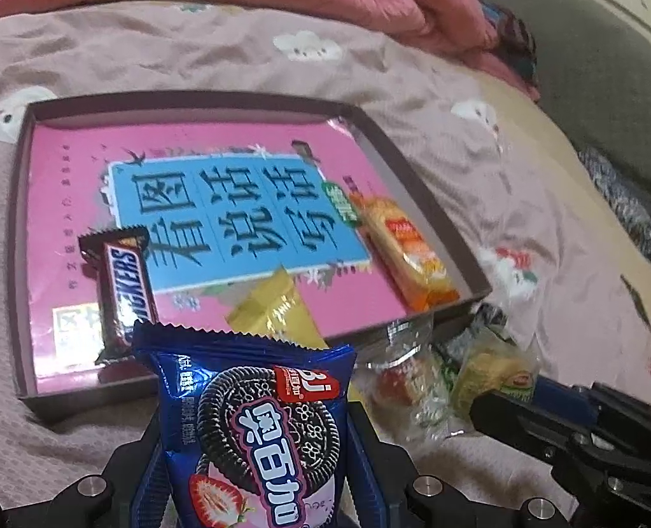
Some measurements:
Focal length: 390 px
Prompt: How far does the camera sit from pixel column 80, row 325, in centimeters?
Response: around 16.7 cm

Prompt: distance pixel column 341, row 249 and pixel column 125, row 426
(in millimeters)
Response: around 183 mm

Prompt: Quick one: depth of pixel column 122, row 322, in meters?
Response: around 0.160 m

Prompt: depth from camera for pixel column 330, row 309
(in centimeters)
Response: around 24.0 cm

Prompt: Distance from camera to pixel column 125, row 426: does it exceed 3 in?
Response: yes

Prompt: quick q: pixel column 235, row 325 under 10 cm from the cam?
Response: no

